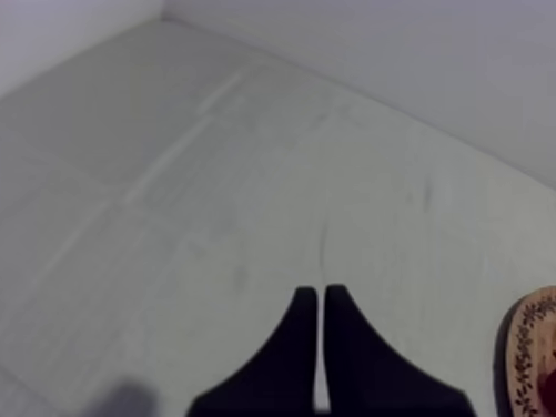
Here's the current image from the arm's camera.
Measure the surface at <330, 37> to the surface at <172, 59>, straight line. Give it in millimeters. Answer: 249 mm.
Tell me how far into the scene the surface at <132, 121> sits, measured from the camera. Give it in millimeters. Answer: 481 mm.
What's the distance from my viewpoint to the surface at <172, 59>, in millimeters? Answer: 615 mm.
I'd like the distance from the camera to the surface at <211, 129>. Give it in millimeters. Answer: 500 mm.
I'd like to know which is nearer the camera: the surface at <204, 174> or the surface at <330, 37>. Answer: The surface at <204, 174>.
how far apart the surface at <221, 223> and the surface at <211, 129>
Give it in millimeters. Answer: 153 mm.
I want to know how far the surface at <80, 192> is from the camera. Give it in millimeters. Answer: 385 mm.
